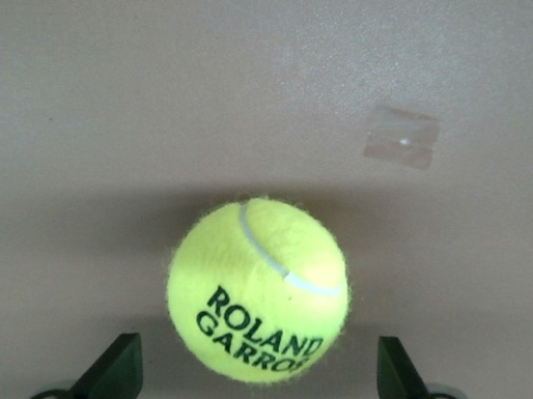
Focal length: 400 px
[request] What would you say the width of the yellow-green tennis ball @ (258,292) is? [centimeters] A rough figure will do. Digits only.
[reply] 6
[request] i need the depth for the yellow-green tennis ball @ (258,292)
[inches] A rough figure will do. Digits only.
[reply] 5
